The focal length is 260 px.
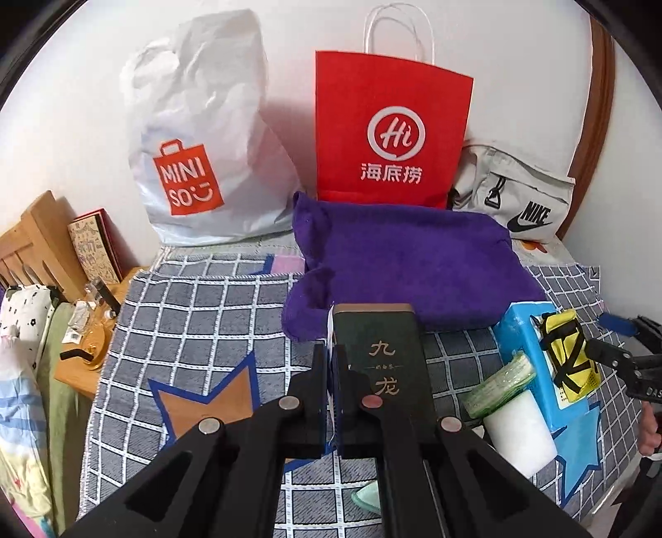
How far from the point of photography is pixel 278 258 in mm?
346

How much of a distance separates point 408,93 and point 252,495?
39.2 cm

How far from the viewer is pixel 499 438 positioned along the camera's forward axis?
6.02 inches

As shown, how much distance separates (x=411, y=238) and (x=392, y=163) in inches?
4.78

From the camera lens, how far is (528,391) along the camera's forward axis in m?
0.163

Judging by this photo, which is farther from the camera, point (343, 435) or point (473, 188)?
point (473, 188)

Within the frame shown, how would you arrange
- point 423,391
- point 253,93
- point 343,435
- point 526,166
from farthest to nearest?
point 526,166
point 253,93
point 423,391
point 343,435

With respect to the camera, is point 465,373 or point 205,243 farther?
point 205,243

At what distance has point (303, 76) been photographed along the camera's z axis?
312 millimetres

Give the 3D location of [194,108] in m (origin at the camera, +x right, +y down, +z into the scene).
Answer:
(-0.139, -0.188, 0.191)

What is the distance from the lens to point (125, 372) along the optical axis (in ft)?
0.699

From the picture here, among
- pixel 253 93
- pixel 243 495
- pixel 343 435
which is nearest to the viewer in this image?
pixel 243 495

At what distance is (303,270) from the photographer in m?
0.331

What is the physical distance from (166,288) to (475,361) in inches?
15.65

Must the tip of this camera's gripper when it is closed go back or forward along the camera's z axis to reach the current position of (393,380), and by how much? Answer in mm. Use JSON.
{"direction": "forward", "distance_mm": 46}

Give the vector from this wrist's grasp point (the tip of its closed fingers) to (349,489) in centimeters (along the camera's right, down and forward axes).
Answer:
(2.0, 13.9, 3.7)

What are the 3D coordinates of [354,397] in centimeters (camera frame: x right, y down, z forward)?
(0.9, 3.7, 8.0)

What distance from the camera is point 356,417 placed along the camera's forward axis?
7.2 centimetres

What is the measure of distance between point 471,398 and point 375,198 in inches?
12.45

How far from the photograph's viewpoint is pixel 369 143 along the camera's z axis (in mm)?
314

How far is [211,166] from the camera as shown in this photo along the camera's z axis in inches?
9.49

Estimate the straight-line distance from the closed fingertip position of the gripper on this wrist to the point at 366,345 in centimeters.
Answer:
7.5

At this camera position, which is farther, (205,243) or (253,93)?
(205,243)

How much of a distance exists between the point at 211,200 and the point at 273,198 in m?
0.085

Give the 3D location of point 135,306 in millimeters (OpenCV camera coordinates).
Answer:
(-258, 25, 271)

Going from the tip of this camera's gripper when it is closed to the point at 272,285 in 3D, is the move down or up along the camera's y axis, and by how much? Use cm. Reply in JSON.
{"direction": "up", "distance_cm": 3.8}

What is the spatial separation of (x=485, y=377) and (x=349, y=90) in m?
0.387
